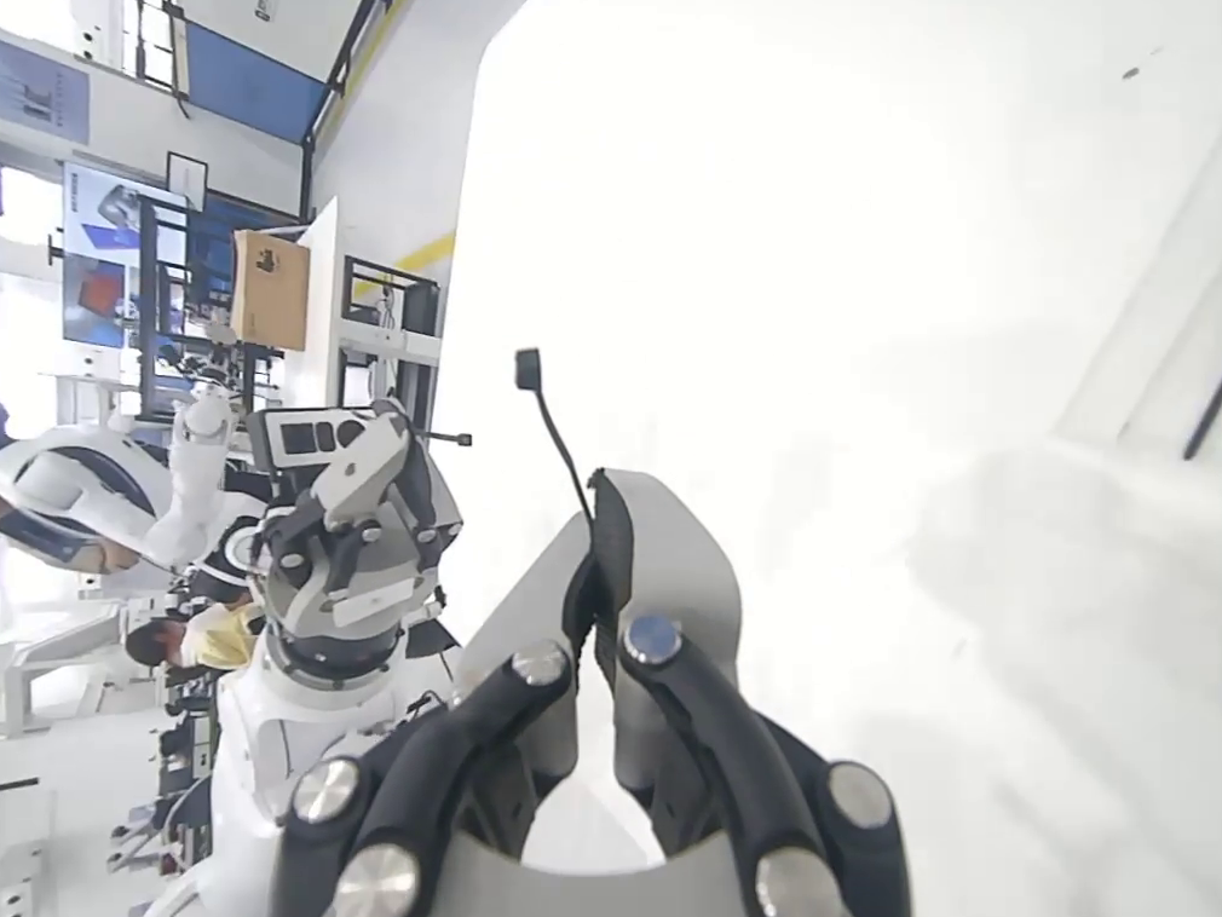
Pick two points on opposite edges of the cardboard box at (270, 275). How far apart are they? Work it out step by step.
Real span ≈ 28.1 cm
Endpoints: (267, 346), (273, 236)
Span in pixels = √((273 − 267)² + (346 − 236)²) = 110 px
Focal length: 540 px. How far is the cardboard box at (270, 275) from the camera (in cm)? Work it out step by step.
Depth = focal length × real span / span in pixels = 540 × 28.1 / 110 = 137.9 cm
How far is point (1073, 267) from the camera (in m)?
0.167
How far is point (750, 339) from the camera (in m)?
0.268
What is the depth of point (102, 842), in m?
3.214
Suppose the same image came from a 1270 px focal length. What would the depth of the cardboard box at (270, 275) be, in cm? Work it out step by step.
Depth = focal length × real span / span in pixels = 1270 × 28.1 / 110 = 324.4 cm
